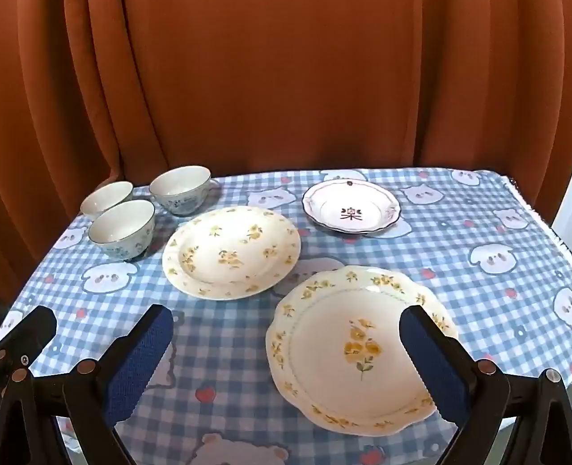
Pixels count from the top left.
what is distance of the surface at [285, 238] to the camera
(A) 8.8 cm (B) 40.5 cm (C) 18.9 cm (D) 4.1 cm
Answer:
(B) 40.5 cm
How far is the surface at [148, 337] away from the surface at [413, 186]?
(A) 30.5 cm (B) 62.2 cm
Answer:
(B) 62.2 cm
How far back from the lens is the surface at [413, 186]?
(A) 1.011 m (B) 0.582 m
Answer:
(B) 0.582 m
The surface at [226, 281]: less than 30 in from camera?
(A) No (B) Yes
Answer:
(B) Yes
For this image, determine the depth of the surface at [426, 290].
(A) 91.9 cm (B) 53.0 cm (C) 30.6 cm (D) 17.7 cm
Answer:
(C) 30.6 cm
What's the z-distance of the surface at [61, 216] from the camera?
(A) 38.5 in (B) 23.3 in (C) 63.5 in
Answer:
(B) 23.3 in
